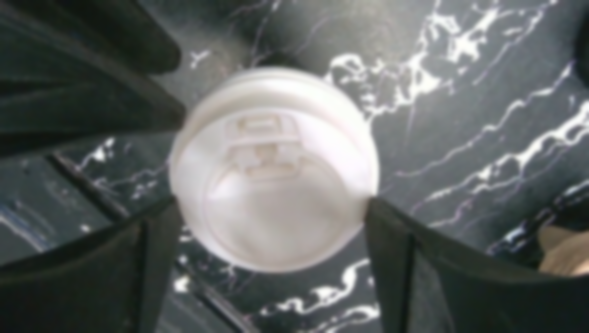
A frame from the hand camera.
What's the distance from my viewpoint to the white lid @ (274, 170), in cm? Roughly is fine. 14 cm.
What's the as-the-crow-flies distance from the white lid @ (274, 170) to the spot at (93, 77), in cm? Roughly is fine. 7 cm.
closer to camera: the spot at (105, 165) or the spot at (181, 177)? The spot at (181, 177).
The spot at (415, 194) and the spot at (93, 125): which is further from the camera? The spot at (415, 194).
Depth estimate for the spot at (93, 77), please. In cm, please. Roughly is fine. 10 cm.
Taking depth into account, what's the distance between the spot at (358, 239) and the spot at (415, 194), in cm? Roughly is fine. 6 cm.
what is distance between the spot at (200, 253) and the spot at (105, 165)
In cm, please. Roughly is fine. 10 cm.
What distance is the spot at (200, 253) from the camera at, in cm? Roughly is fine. 30 cm.
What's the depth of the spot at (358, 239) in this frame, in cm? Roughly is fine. 30 cm.
